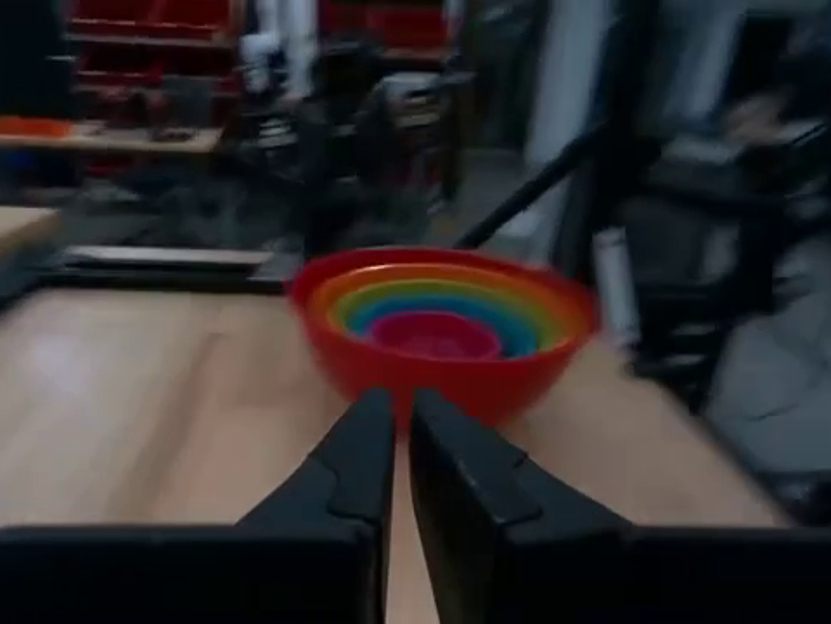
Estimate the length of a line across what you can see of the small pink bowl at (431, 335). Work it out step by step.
Physical size ≈ 11.8 cm
Edges: (371, 329), (499, 341)
Apparent size = √((499 − 371)² + (341 − 329)²) = 129 px
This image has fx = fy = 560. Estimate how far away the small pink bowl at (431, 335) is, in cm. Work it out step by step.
Distance from the camera = focal length × physical size ÷ apparent size = 560 × 11.8 ÷ 129 = 51.2 cm
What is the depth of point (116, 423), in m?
0.48
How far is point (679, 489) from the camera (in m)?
0.43
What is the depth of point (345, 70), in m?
0.56
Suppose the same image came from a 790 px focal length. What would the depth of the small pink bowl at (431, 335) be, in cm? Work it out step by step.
Distance from the camera = focal length × physical size ÷ apparent size = 790 × 11.8 ÷ 129 = 72.3 cm
